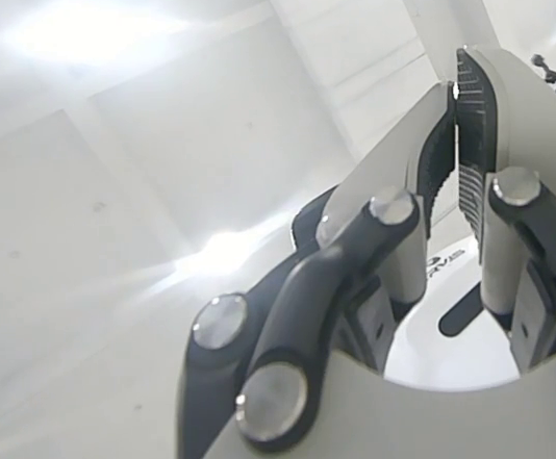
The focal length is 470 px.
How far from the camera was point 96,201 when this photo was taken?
275.1 centimetres

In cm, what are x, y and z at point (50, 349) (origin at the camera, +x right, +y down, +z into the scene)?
(-91.7, 44.6, 287.6)

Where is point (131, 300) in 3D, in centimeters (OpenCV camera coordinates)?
(-63.0, 27.6, 287.5)

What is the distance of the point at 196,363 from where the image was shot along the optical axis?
90 mm

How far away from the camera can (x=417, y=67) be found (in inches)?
109.80

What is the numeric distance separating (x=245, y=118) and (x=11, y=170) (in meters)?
0.974

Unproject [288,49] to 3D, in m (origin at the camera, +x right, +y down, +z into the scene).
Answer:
(0.021, -1.017, 2.715)

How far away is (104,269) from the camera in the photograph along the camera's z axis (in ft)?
9.280

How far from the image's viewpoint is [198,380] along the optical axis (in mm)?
89

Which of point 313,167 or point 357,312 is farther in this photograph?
point 313,167

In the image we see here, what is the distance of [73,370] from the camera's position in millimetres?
2915

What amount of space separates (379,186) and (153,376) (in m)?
3.094

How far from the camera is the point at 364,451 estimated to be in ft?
0.239

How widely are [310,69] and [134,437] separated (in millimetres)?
2019

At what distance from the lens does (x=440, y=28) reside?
117.90 inches

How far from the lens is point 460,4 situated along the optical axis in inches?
114.98

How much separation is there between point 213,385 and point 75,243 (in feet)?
9.240

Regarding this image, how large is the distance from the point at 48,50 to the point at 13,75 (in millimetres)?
172

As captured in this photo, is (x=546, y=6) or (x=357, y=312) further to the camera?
(x=546, y=6)

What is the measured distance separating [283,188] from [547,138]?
113.58 inches
